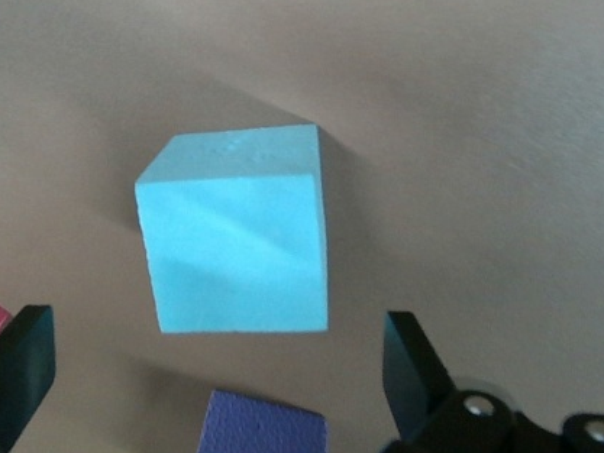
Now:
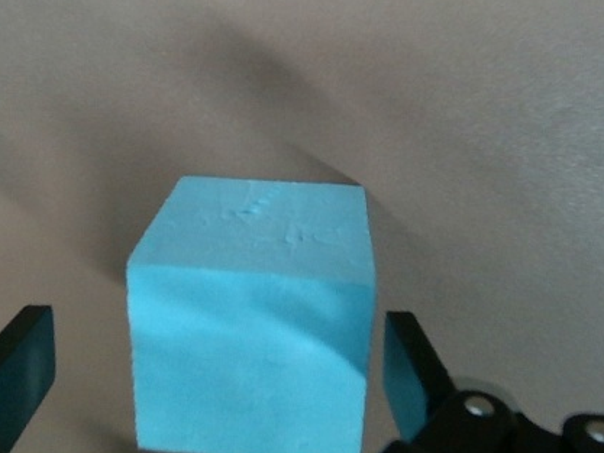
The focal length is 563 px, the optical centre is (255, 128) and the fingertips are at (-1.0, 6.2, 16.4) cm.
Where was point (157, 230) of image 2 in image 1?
[155, 165]
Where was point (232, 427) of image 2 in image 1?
[230, 305]
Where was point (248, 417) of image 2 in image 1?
[240, 295]
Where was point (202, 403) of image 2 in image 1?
[205, 288]
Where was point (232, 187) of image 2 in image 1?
[213, 136]
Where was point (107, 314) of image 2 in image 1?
[128, 258]
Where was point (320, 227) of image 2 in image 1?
[279, 150]
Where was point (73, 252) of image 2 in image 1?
[97, 211]
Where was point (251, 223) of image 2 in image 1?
[226, 154]
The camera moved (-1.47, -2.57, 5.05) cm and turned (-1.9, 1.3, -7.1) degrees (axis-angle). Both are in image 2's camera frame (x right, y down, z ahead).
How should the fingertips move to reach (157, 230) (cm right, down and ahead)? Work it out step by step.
In image 1: (155, 165)
Lens distortion: small
With the camera's turn undone = (155, 165) rotated by (1.9, -1.3, 7.1) degrees = (139, 133)
Shift in y = 133 - 230 = -97 px
Pixels from centre = 133 - 128 = 5 px
Depth = (focal length × move down - pixels from centre × move ahead) / shift = (563 × (-2.57) - 5 × 5.05) / (-97) = (-1446.91 - 25.25) / (-97) = -1472.16 / (-97) = 15.2 cm
Right of the camera = (x - centre x) × depth / focal length = (157 - 255) × 15.2 / 563 = -2.6 cm
Down from the camera = (y - centre y) × depth / focal length = (230 - 128) × 15.2 / 563 = 2.8 cm
Offset = (right, down, depth) - fingertips = (-2.6, 2.8, 15.2) - (-1.0, 6.2, 16.4) = (-1.6, -3.4, -1.2) cm
Between the fingers? no
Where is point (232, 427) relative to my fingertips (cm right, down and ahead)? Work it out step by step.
In image 1: (230, 305)
Lens distortion: small
With the camera's turn undone = (230, 305) rotated by (1.9, -1.3, 7.1) degrees = (197, 280)
Shift in y = 280 - 427 = -147 px
Pixels from centre = 280 - 128 = 152 px
Depth = (focal length × move down - pixels from centre × move ahead) / shift = (563 × (-2.57) - 152 × 5.05) / (-147) = (-1446.91 - 767.6) / (-147) = -2214.51 / (-147) = 15.1 cm
Right of the camera = (x - centre x) × depth / focal length = (232 - 255) × 15.1 / 563 = -0.6 cm
Down from the camera = (y - centre y) × depth / focal length = (427 - 128) × 15.1 / 563 = 8.0 cm
Offset = (right, down, depth) - fingertips = (-0.6, 8.0, 15.1) - (-1.0, 6.2, 16.4) = (0.4, 1.8, -1.3) cm
Between the fingers? maybe
